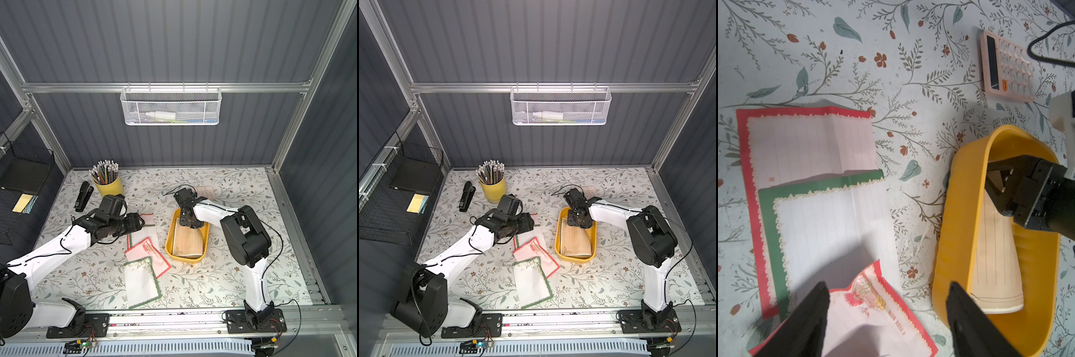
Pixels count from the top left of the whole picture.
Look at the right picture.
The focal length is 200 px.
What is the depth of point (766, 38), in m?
0.178
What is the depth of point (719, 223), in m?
0.158
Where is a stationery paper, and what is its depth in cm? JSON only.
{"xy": [830, 222], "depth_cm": 19.2}
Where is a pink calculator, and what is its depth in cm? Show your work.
Location: (1006, 70)
Opposite edges: (1007, 39), (1007, 98)
Size in the image = 98 − 39 = 59 px
Actual size ≈ 8.8 cm
Distance = focal length × actual size / size in the image = 200 × 8.8 / 59 = 29.8 cm
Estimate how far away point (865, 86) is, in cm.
21.9
